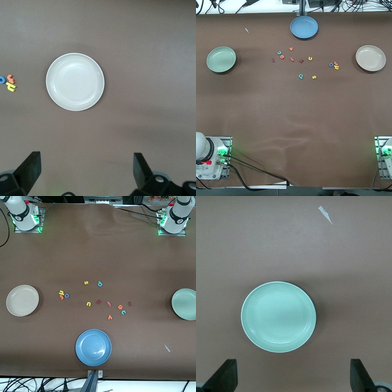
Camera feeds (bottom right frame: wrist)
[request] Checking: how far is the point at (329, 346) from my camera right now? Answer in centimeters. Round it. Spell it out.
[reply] fifty-five centimetres
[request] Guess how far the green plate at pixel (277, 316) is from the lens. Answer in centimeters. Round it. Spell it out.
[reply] fifty-three centimetres
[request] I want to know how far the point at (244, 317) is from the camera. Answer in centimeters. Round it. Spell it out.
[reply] fifty-two centimetres
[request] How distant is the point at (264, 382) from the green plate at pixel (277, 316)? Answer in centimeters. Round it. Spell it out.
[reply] twenty-one centimetres
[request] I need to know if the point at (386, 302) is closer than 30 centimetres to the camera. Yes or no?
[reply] no
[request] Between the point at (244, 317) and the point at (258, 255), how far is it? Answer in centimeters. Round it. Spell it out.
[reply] seventeen centimetres
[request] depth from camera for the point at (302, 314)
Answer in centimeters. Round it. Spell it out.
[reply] fifty-two centimetres
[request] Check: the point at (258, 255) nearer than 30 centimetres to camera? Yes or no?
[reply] no
